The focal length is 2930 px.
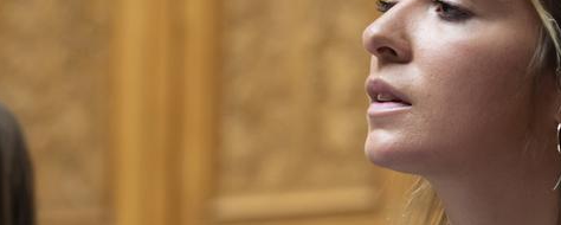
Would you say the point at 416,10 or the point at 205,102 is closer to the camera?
the point at 416,10

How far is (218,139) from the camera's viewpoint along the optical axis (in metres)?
7.56

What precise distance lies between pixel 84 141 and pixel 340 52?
122cm

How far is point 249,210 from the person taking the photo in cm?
735

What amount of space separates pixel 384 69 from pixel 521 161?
0.18 metres

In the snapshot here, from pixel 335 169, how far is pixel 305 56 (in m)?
0.32

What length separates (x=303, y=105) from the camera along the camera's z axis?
23.8 ft

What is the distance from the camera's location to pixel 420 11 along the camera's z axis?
10.9 feet

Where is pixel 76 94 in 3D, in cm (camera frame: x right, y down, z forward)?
(-57, -5, 815)

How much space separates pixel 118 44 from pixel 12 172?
117 inches

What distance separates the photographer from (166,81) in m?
7.68

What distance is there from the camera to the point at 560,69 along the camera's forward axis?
3244 millimetres

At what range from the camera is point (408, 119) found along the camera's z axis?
3218mm

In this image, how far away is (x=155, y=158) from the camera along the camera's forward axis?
771 cm

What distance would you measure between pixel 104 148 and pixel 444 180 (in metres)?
4.78

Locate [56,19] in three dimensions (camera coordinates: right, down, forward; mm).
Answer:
(-633, -262, 8280)

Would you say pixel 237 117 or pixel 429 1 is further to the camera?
pixel 237 117

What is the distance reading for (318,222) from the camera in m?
7.09

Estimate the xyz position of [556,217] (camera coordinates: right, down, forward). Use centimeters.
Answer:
(31, 12, 332)

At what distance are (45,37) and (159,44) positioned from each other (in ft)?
2.22

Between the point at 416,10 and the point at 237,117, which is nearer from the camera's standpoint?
the point at 416,10
